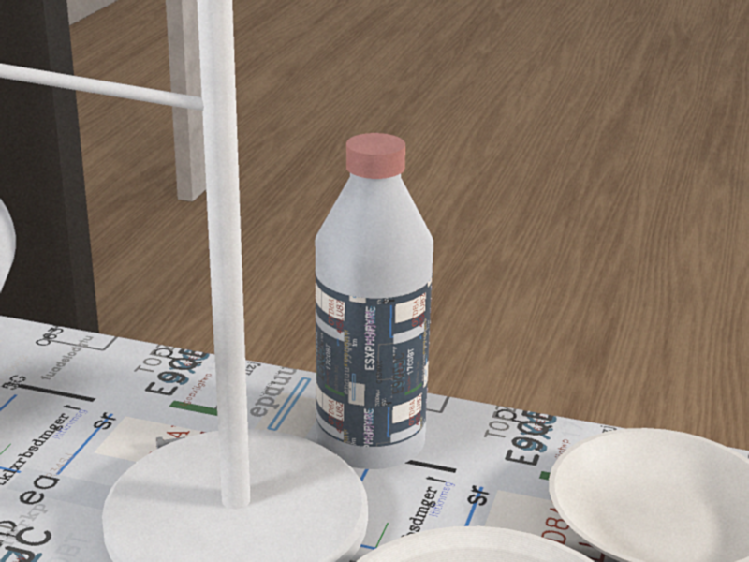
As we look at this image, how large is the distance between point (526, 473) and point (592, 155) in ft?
6.966

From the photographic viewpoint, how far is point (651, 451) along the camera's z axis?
694 millimetres

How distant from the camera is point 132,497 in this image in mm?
649

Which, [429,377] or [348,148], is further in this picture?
[429,377]

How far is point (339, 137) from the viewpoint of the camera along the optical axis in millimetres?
2820

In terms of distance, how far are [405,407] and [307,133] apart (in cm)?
219.4

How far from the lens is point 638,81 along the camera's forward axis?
319.6 centimetres

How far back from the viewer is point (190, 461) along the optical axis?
0.678 meters

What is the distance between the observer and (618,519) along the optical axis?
2.152 ft

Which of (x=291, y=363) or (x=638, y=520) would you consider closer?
(x=638, y=520)

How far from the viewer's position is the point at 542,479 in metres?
0.693

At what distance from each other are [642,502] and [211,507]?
0.743 ft

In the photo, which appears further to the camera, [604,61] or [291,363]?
[604,61]

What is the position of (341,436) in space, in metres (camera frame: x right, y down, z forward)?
(-0.018, 0.085, 0.693)

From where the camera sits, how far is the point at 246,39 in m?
3.462

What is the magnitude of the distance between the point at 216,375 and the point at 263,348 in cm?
139.1

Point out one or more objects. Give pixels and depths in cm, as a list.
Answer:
- bottle (373, 312): 65.2 cm

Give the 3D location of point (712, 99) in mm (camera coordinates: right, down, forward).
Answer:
(823, -442, 3084)
